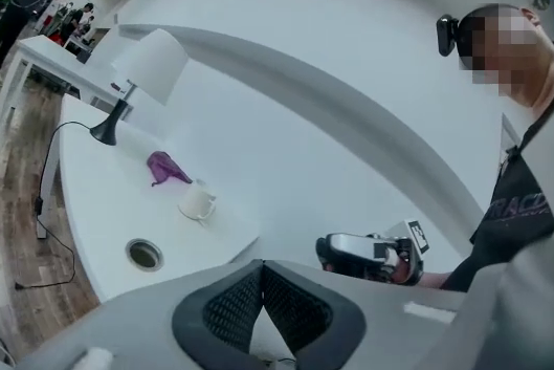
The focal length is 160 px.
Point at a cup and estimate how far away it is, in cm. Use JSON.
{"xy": [197, 203], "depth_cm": 40.1}
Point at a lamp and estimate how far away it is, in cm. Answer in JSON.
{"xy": [148, 67], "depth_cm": 30.7}
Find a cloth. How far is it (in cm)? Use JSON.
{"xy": [165, 168], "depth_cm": 51.8}
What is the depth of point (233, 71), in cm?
83.0
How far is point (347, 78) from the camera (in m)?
0.507
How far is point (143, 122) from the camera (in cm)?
95.4
